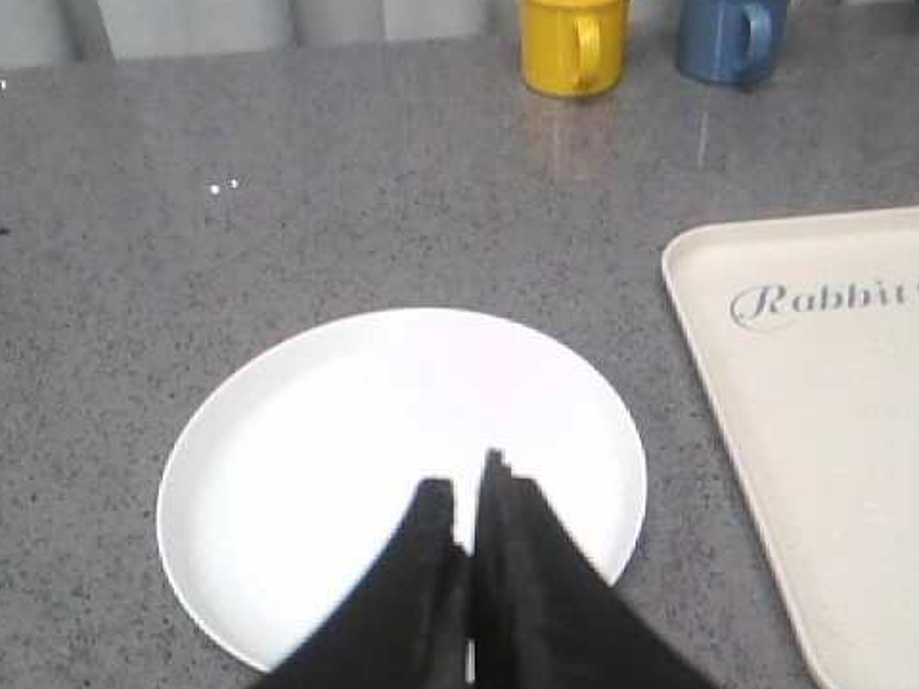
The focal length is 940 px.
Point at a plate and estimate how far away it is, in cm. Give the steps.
Location: (291, 477)
Opposite edges: (158, 532), (627, 410)
Size in pixels = sqrt((627 - 158)**2 + (532 - 410)**2) = 485 px
Physical size ~ 18.7 cm
Depth = focal length * physical size / size in pixels = 940 * 18.7 / 485 = 36.2 cm
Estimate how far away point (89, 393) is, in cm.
43.3
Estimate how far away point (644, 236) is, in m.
0.502
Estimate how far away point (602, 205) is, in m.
0.526
